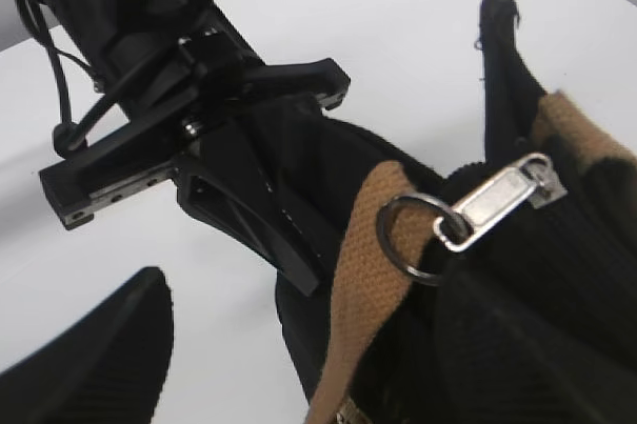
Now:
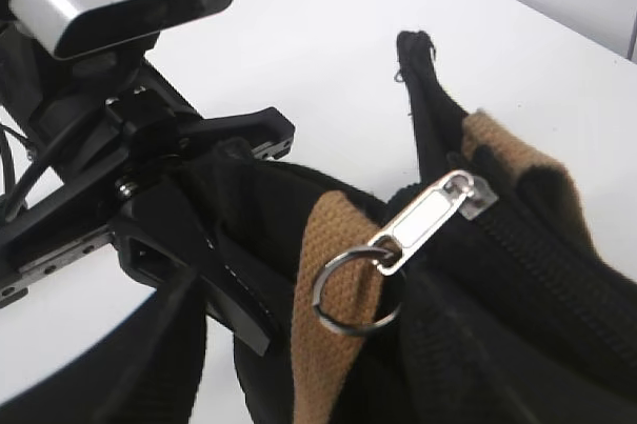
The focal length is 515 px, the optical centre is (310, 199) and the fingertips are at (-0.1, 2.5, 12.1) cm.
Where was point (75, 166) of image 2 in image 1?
[145, 102]
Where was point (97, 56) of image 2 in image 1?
out of view
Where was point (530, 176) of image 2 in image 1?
[601, 166]
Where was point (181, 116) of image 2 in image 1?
[249, 61]
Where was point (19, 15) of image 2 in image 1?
out of view
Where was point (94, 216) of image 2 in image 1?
[158, 151]
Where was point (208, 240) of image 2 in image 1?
[268, 184]
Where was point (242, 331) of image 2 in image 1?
[289, 271]
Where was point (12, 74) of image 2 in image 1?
[81, 3]
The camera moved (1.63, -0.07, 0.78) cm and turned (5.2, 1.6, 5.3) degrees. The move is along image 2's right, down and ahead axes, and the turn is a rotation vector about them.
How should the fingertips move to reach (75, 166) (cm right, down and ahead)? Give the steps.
In image 1: (145, 102)
Lens distortion: small
Without the rotation = (145, 102) rotated by (-5.2, -1.6, -5.3) degrees = (125, 165)
Parallax in x = 125 - 75 = 50 px
Pixels from centre = 125 - 310 = -185 px
Depth = (focal length * move right - pixels from centre * move ahead) / parallax = (515 * 1.63 - (-185) * 0.78) / 50 = (839.45 - (-144.3)) / 50 = 983.75 / 50 = 19.7 cm
Right of the camera = (x - centre x) * depth / focal length = (75 - 310) * 19.7 / 515 = -9.0 cm
Down from the camera = (y - centre y) * depth / focal length = (166 - 199) * 19.7 / 515 = -1.3 cm
Offset = (right, down, depth) - fingertips = (-9.0, -1.3, 19.7) - (-0.1, 2.5, 12.1) = (-8.9, -3.8, 7.6) cm
Between the fingers? no
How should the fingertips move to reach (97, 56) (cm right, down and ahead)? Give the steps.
In image 1: out of view, so can't triangulate
Depth ~ 21.4 cm
Right of the camera = (x - centre x) * depth / focal length = (97 - 310) * 21.4 / 515 = -8.9 cm
Down from the camera = (y - centre y) * depth / focal length = (56 - 199) * 21.4 / 515 = -5.9 cm
Offset = (right, down, depth) - fingertips = (-8.9, -5.9, 21.4) - (-0.1, 2.5, 12.1) = (-8.8, -8.4, 9.3) cm
Between the fingers? no
